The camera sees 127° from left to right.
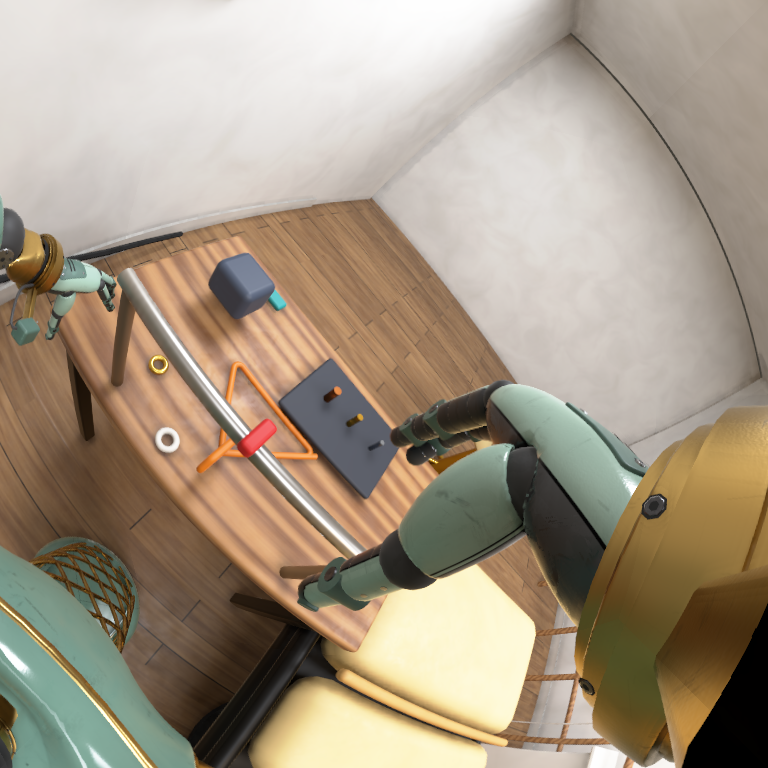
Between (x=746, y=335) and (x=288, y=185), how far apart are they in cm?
483.4

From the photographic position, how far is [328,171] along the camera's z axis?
2.307 m

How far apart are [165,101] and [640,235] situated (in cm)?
382.4

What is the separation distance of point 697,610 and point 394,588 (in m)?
0.084

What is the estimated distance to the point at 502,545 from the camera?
2.85 inches

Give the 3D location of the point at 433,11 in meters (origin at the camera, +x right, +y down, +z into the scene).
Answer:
(0.261, -1.963, 1.054)

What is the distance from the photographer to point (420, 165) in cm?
318.9

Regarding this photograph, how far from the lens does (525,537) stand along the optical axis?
2.678 metres

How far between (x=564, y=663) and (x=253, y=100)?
4.344m

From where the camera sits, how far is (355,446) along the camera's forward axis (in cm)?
80.7

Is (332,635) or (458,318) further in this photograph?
(458,318)

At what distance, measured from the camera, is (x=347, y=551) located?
390 millimetres

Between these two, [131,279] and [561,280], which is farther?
[561,280]

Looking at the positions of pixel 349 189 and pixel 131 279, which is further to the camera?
pixel 349 189

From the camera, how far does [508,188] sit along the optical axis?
2.959m

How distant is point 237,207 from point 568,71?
129.87 inches

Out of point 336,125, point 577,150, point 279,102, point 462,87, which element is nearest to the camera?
point 279,102

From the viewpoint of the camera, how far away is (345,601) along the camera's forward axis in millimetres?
95

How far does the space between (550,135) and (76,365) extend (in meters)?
3.807

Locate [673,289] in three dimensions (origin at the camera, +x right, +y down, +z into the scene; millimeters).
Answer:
(3015, -984, 2639)

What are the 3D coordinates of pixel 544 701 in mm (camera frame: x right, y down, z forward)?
(1319, 2608, 1778)

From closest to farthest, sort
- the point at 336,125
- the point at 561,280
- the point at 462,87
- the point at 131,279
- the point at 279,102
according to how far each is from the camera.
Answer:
the point at 131,279
the point at 279,102
the point at 336,125
the point at 462,87
the point at 561,280

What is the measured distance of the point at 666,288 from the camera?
105.35 inches
